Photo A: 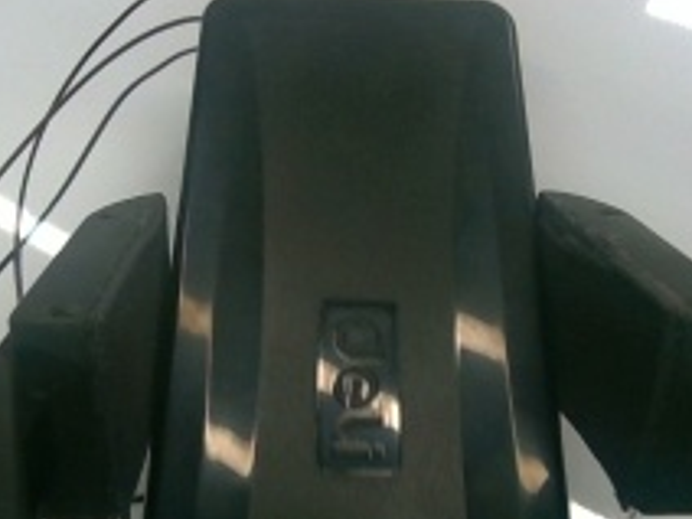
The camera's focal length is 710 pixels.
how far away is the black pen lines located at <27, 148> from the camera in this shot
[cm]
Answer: 13.4 cm.
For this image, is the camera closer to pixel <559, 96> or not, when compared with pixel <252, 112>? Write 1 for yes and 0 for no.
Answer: 0
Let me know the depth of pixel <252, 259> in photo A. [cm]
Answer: 8.5 cm.
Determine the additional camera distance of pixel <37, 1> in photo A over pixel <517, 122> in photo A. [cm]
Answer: 5.3 cm.
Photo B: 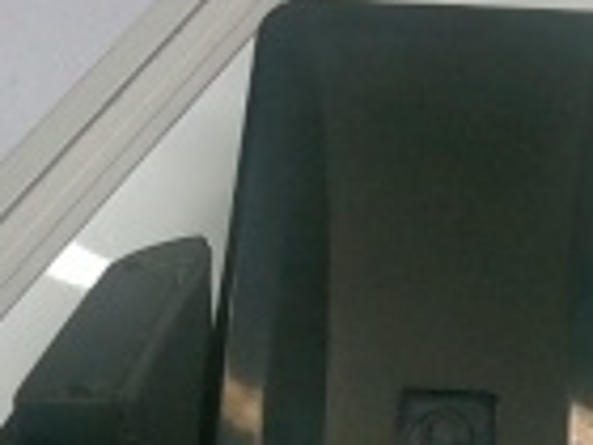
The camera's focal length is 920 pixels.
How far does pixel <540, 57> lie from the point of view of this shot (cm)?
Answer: 10.2 cm.
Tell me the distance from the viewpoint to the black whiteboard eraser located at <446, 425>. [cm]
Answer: 8.1 cm.
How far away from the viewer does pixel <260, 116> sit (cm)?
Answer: 10.2 cm.
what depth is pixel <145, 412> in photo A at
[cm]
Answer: 7.8 cm.
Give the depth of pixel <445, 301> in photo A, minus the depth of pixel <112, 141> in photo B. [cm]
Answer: -6.6 cm.
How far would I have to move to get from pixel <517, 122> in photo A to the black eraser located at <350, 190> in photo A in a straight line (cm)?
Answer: 2.5 cm.
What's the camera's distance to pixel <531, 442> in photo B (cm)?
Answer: 7.9 cm.
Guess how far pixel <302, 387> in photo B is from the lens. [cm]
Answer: 8.5 cm.
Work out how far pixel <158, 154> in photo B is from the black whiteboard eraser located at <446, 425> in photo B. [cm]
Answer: 8.0 cm.
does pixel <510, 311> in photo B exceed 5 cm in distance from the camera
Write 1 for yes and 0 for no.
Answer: 1
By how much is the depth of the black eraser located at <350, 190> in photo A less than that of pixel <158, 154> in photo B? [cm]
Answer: 5.8 cm.
